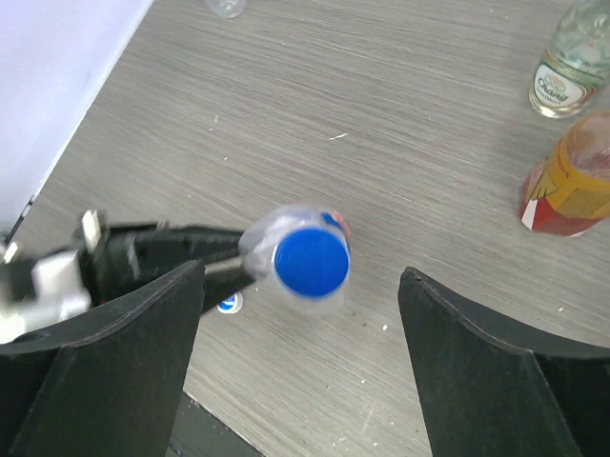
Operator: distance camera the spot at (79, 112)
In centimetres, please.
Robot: 62.7 cm
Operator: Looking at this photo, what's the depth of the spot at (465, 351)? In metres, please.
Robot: 0.087 m
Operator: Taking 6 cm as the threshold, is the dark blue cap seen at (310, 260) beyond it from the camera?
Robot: yes
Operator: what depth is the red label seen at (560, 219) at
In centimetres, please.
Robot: 33.3 cm
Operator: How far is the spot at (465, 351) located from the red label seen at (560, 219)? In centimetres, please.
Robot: 31.3 cm
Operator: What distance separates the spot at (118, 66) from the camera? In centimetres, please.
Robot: 62.2 cm
